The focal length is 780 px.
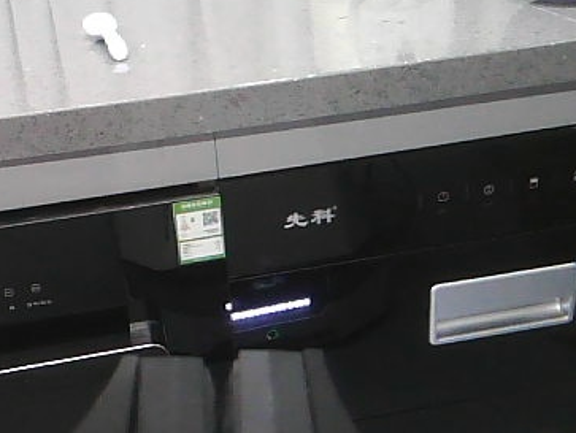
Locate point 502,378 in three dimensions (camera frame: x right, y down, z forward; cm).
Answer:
(23.8, 18.2, 90.8)

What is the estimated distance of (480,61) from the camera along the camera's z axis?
0.725 m

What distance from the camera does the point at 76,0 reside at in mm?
1112

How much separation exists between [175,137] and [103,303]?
176mm

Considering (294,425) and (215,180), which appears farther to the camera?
(215,180)

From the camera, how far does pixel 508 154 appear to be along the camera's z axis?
0.791 m

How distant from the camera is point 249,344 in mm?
802

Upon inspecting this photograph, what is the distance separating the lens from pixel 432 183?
78.4 centimetres

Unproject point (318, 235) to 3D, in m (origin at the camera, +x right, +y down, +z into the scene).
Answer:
(0.029, 0.019, 0.776)

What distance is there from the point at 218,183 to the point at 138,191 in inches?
2.92

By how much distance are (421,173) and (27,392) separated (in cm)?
43.2

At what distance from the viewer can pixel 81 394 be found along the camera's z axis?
741 millimetres

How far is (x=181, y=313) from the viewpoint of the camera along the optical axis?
0.757 m

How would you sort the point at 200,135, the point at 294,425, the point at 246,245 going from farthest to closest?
the point at 246,245, the point at 200,135, the point at 294,425

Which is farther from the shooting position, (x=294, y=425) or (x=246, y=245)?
(x=246, y=245)

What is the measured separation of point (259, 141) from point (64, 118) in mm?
176

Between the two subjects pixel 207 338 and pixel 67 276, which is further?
pixel 207 338

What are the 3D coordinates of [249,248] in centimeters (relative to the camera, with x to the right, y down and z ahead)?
(-3.7, 3.2, 76.1)

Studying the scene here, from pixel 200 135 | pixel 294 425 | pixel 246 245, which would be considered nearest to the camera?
pixel 294 425

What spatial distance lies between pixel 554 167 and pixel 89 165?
18.00 inches

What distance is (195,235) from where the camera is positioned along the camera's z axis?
0.728 metres

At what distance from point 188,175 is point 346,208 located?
0.531 feet

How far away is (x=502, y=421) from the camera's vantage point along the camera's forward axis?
93.6 centimetres
